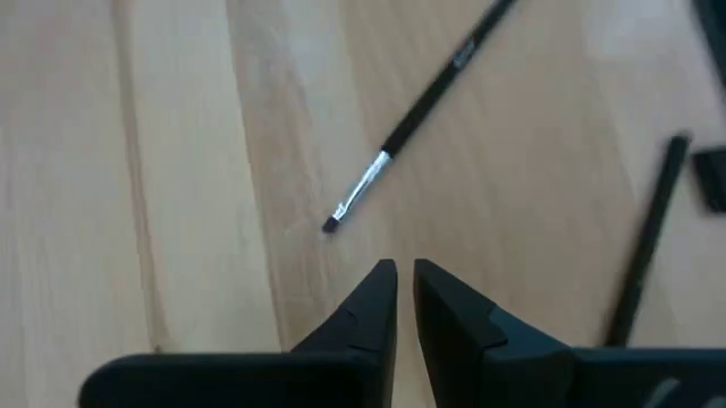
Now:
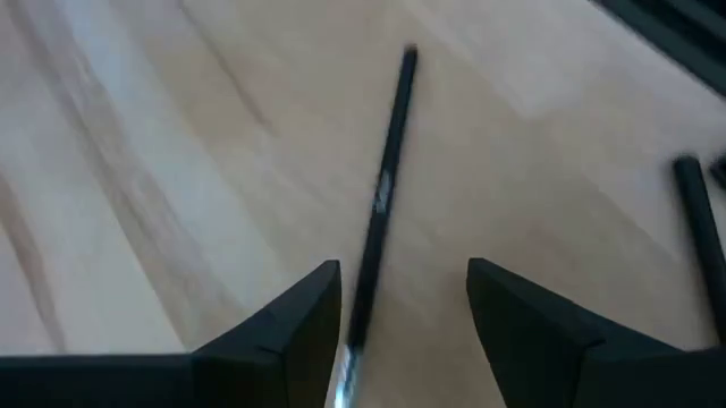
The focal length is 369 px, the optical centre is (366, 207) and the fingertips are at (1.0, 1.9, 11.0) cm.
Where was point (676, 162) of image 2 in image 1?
[674, 138]
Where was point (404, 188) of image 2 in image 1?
[481, 65]
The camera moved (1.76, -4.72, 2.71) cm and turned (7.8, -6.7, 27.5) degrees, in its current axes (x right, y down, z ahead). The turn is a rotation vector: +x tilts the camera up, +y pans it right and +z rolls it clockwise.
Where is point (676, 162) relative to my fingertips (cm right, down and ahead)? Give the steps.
Same point in image 1: (674, 138)
Lens distortion: small
With the camera's turn undone = (674, 138) rotated by (-7.8, 6.7, -27.5) degrees = (676, 31)
Disparity in y = 31 − 162 = -131 px
Pixels from centre = 31 − 207 = -176 px
Depth = (focal length × move down − pixels from centre × move ahead) / disparity = (369 × (-4.72) − (-176) × 2.71) / (-131) = (-1741.68 − (-476.96)) / (-131) = -1264.72 / (-131) = 9.7 cm
Right of the camera = (x − centre x) × depth / focal length = (676 − 366) × 9.7 / 369 = 8.1 cm
Down from the camera = (y − centre y) × depth / focal length = (162 − 207) × 9.7 / 369 = -1.2 cm
Offset = (right, down, depth) − fingertips = (8.1, -1.2, 9.7) − (1.0, 1.9, 11.0) = (7.1, -3.1, -1.3) cm
Between the fingers? no
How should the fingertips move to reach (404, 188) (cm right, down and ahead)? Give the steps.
Same point in image 1: (481, 65)
Lens distortion: small
With the camera's turn undone = (481, 65) rotated by (-7.8, 6.7, -27.5) degrees = (454, 69)
Disparity in y = 69 − 188 = -119 px
Pixels from centre = 69 − 207 = -138 px
Depth = (focal length × move down − pixels from centre × move ahead) / disparity = (369 × (-4.72) − (-138) × 2.71) / (-119) = (-1741.68 − (-373.98)) / (-119) = -1367.7 / (-119) = 11.5 cm
Right of the camera = (x − centre x) × depth / focal length = (404 − 366) × 11.5 / 369 = 1.2 cm
Down from the camera = (y − centre y) × depth / focal length = (188 − 207) × 11.5 / 369 = -0.6 cm
Offset = (right, down, depth) − fingertips = (1.2, -0.6, 11.5) − (1.0, 1.9, 11.0) = (0.2, -2.5, 0.5) cm
Between the fingers? no
